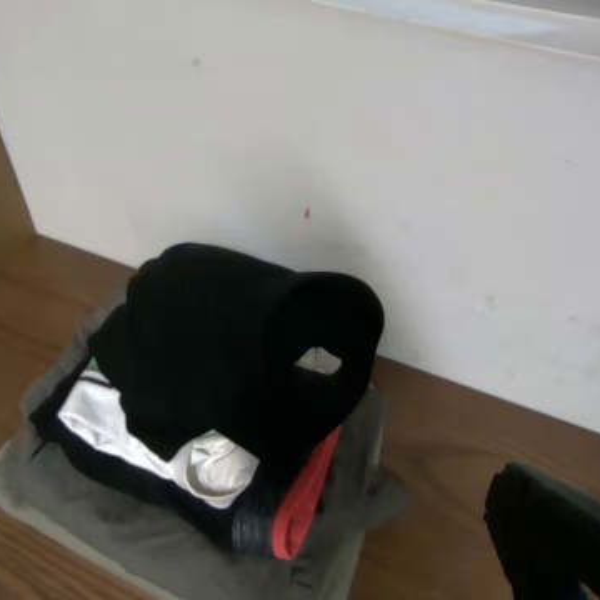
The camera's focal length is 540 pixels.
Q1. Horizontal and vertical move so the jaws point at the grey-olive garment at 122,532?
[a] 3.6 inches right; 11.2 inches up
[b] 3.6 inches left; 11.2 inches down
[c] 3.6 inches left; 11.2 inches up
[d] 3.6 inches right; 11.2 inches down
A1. b

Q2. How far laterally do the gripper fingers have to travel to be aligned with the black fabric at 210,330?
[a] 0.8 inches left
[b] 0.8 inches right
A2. a

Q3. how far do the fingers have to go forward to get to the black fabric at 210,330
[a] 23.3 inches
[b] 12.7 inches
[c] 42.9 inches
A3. b

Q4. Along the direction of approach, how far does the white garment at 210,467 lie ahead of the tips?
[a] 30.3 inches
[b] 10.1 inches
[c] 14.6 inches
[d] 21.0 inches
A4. b

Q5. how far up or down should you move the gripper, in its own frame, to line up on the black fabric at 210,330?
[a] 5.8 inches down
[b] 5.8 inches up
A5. a

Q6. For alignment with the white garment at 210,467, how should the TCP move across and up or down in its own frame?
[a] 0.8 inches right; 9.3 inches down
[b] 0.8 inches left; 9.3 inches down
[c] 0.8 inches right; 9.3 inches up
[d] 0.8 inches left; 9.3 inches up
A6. b

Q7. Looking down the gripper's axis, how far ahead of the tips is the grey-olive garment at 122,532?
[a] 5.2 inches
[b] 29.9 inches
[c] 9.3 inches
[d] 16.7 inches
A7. c

